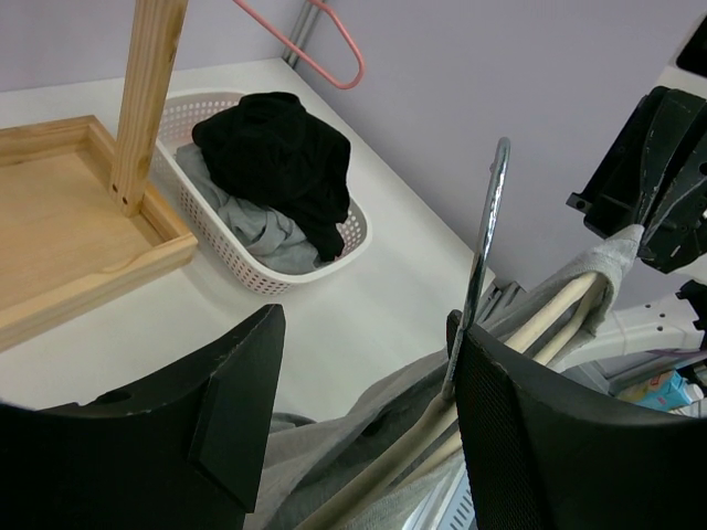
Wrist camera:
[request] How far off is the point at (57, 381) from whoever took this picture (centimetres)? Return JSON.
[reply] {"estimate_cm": 44.0}
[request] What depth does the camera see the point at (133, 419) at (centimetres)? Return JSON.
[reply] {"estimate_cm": 5.7}
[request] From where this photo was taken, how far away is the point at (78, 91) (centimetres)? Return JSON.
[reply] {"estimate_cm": 65.8}
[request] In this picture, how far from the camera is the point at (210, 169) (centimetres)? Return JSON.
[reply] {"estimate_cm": 57.8}
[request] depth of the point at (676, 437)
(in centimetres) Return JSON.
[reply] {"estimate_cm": 4.1}
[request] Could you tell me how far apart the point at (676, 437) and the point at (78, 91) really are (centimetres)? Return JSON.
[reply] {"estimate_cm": 82.3}
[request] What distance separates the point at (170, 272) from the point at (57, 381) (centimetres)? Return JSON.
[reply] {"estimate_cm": 17.9}
